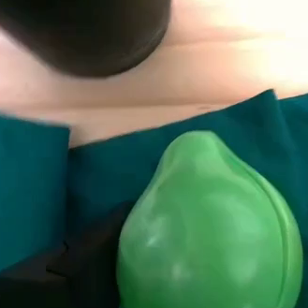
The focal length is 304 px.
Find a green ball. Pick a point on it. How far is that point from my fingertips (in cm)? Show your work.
Where the fingertips would meet: at (222, 215), depth ~ 10.9 cm
Green ball: at (210, 245), depth ~ 6.9 cm
Ahead = object depth - fingertip depth = 6.9 - 10.9 = -4.0 cm
Right of the fingertips ~ -0.7 cm
Down from the fingertips ~ 0.0 cm
Distance = sqrt(ahead**2 + right**2 + down**2) = sqrt((-4.0)**2 + (-0.7)**2 + 0.0**2) = 4.1 cm
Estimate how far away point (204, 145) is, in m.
0.087
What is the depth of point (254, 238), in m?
0.071
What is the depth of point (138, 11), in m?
0.095
